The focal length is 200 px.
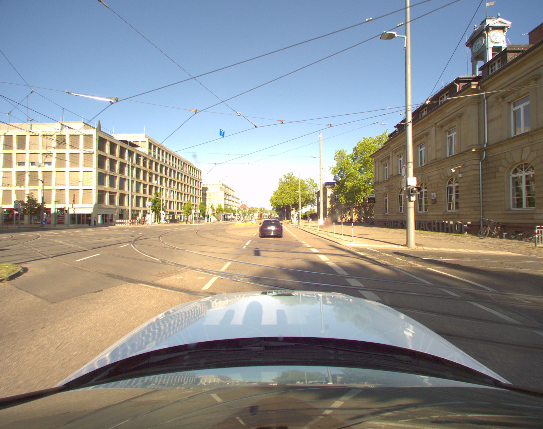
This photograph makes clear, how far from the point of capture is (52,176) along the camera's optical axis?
4163cm

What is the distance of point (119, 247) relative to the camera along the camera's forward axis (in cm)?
1048

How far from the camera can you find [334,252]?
28.1 ft

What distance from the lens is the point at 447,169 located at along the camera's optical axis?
53.1 ft

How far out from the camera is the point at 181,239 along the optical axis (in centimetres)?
1412

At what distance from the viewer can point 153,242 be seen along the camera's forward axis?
12.7m

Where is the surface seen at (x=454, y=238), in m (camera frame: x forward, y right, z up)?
(12.45, 10.99, -1.51)

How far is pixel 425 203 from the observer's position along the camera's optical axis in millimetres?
19231

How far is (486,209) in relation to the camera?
45.0 feet

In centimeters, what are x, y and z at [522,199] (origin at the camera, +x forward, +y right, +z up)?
(1192, 1452, 82)

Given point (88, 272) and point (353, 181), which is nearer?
point (88, 272)

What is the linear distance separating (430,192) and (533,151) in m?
7.14

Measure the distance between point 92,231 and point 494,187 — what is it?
37.2 metres

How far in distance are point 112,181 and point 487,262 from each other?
59.7 meters

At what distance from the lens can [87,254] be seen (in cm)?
864

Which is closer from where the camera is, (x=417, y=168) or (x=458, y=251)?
(x=458, y=251)

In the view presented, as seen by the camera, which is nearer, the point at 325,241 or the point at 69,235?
the point at 325,241

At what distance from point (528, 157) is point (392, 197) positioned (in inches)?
507

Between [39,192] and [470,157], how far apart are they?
222 ft

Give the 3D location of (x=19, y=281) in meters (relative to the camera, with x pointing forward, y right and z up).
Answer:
(4.92, -6.19, -1.63)

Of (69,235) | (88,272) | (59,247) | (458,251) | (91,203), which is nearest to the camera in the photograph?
(88,272)

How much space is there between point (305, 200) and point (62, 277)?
74939mm

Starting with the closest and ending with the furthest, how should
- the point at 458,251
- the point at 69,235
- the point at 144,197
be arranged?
the point at 458,251, the point at 69,235, the point at 144,197
